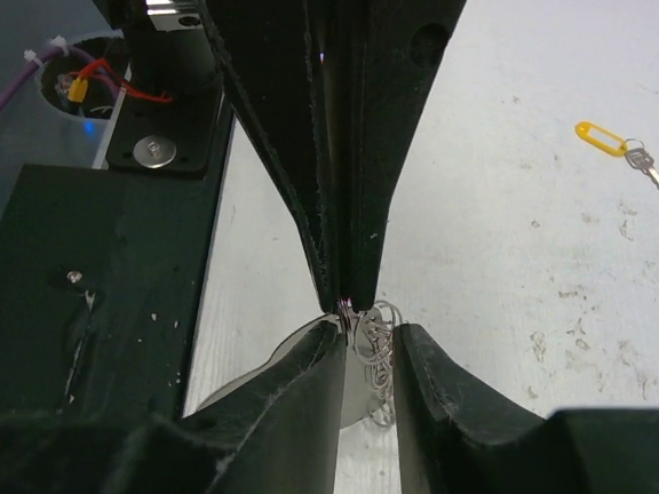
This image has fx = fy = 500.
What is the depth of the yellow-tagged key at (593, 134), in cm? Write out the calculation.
Physical size ≈ 5.0 cm
Opposite edges: (576, 126), (626, 151)
Size in pixels = √((626 − 576)² + (151 − 126)²) = 56 px
Distance = focal length × physical size ÷ size in pixels = 500 × 5.0 ÷ 56 = 44.6 cm
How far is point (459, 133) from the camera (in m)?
0.425
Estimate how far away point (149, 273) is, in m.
0.324
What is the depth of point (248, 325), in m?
0.318
